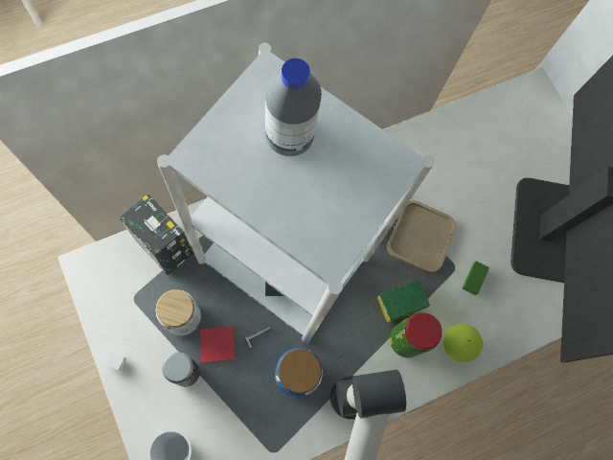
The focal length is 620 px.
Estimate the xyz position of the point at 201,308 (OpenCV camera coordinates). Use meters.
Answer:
(-0.208, 0.155, 1.231)

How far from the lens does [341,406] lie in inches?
42.96

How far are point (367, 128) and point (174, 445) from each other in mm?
711

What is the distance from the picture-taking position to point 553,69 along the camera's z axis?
1.416 metres

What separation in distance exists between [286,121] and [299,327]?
0.612 meters

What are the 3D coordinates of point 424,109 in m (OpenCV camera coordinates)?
(0.400, -0.407, 2.097)

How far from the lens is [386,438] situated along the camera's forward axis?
1986 mm

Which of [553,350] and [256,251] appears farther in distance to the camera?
[553,350]

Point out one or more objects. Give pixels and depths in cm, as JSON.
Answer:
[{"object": "jar", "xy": [416, 334], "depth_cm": 110.0}, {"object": "sponge", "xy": [403, 301], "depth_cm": 122.7}, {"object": "bottle", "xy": [291, 108], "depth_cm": 67.7}]

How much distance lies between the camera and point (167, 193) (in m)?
1.807

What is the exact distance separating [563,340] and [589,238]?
7.85 inches

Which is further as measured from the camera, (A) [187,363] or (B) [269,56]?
(A) [187,363]

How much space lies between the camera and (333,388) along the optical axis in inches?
46.15

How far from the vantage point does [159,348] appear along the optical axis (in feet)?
3.946

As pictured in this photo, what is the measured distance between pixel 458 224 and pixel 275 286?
509 millimetres

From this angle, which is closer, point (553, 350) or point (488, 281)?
point (488, 281)

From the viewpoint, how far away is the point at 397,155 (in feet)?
2.610

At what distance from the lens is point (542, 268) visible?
1.293 m
